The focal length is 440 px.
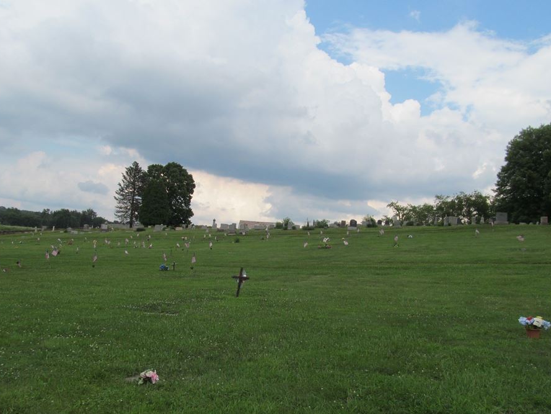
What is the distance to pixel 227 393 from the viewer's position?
6.08 m

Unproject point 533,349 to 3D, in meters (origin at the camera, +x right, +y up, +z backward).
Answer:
(4.85, -2.68, -8.30)

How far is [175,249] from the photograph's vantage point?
1502 inches

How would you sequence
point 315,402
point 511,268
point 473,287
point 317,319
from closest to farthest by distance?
1. point 315,402
2. point 317,319
3. point 473,287
4. point 511,268

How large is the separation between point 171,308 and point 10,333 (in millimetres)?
4201

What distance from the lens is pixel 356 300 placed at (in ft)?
46.5

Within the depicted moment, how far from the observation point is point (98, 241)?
4801 centimetres

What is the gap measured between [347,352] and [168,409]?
3.55m

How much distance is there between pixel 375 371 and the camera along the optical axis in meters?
6.93

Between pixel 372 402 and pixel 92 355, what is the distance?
4.90m

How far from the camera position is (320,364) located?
7289 millimetres

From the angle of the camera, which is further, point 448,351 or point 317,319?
point 317,319

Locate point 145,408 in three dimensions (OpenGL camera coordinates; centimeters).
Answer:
(-165, -255, -556)

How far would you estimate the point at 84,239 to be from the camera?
167 ft

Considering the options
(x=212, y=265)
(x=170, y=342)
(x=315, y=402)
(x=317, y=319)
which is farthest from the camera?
(x=212, y=265)

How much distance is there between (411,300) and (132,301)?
342 inches

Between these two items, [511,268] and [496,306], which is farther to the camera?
[511,268]

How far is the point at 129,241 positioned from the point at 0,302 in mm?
35020

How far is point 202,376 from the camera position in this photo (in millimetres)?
6722

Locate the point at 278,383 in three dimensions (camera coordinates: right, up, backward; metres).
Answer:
(0.04, -2.56, -6.39)

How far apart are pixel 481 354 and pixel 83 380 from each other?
6656 mm

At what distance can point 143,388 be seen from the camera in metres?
6.23
